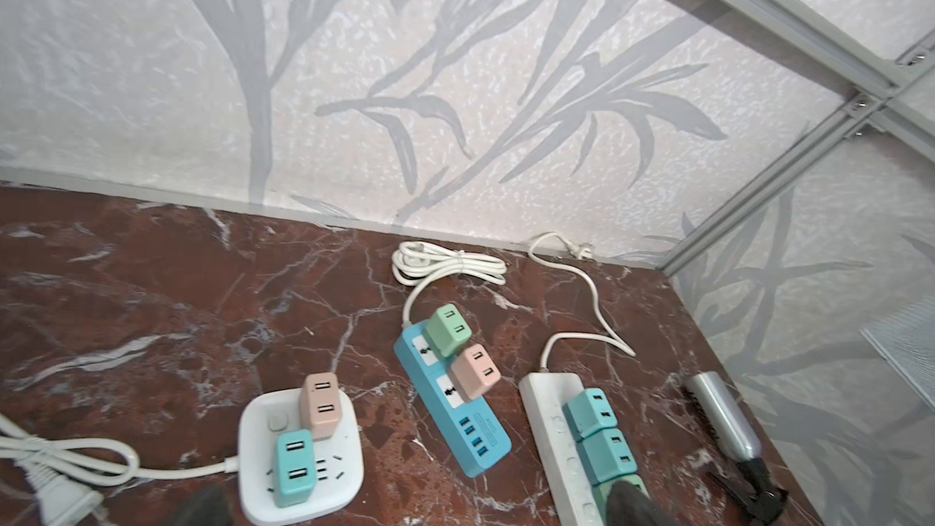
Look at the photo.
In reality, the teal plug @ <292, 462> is 28mm wide.
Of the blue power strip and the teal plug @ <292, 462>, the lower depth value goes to the teal plug.
